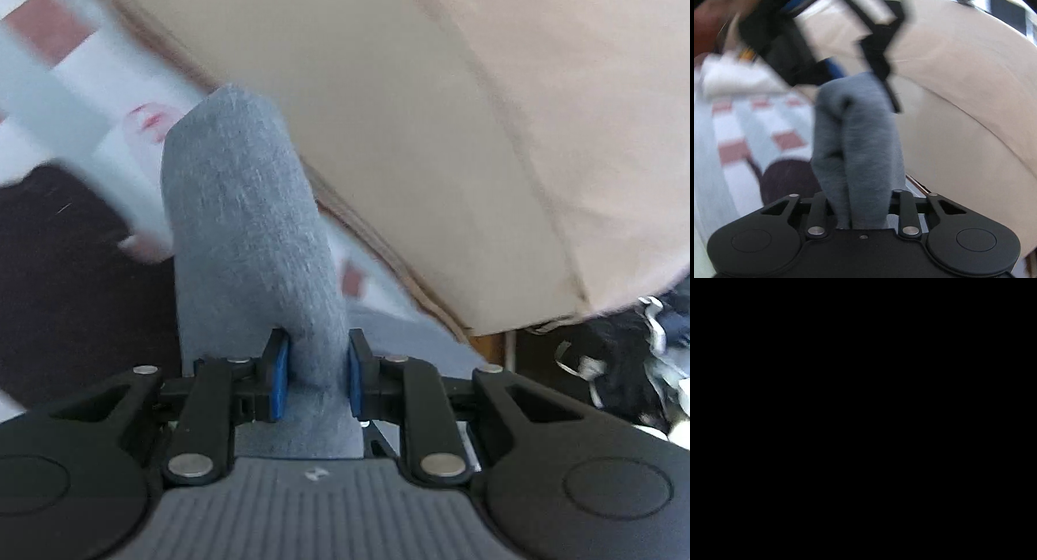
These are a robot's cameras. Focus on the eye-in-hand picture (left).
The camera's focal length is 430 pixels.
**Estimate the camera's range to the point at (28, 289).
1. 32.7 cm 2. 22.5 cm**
2.

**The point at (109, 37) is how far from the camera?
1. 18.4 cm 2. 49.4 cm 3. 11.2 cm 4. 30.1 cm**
4.

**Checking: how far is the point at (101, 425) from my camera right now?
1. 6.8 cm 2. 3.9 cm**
1.

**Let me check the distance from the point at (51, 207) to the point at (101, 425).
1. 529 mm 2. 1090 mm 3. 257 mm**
3.

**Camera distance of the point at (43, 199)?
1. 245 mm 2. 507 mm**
1.

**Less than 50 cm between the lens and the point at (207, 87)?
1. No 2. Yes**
2.

